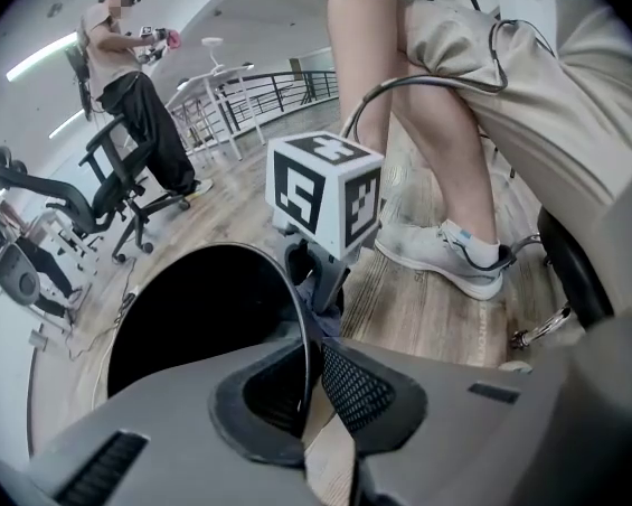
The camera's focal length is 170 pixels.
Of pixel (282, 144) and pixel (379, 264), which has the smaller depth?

pixel (282, 144)

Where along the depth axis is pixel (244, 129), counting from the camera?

83.4 in

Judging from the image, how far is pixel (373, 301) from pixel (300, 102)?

164.5 in

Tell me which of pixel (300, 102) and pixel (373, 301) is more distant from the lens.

pixel (300, 102)

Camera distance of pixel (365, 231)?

5.6 in

